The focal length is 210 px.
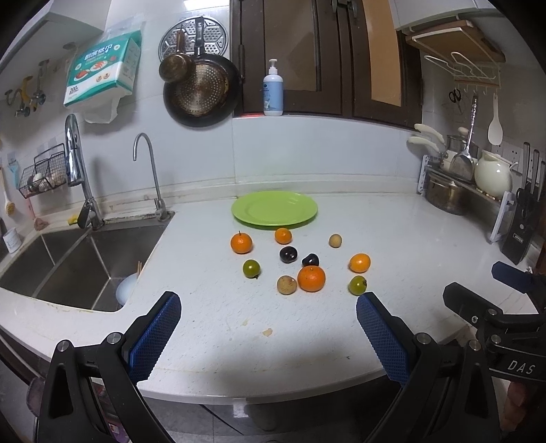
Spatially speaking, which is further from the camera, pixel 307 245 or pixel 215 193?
pixel 215 193

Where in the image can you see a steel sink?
(77,265)

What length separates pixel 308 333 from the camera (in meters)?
0.235

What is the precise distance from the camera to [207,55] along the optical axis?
17.13 inches

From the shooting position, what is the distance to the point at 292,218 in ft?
1.667

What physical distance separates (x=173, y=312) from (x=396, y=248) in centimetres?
43.7

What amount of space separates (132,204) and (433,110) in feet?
3.878

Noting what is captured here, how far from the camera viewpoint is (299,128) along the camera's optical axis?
0.597 meters

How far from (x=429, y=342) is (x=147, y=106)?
73.6 cm

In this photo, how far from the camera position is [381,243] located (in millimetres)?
416

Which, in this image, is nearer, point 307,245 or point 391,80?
point 307,245

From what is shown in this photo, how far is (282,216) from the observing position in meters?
0.518

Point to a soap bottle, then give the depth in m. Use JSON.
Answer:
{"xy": [273, 89], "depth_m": 0.536}

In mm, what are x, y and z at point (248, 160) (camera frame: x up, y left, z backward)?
(185, 75, -624)

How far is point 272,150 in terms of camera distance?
0.619 m

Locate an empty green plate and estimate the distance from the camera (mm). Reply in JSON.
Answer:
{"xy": [275, 208], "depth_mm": 562}

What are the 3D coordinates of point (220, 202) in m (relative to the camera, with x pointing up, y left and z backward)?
(0.056, 0.154, -0.620)

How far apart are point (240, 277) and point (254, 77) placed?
1.946 ft

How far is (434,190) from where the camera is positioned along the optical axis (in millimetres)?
610

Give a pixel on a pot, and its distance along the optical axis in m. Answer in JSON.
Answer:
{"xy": [445, 196], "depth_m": 0.566}

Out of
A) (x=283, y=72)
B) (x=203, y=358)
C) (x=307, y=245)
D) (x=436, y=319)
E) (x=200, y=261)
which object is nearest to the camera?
(x=203, y=358)
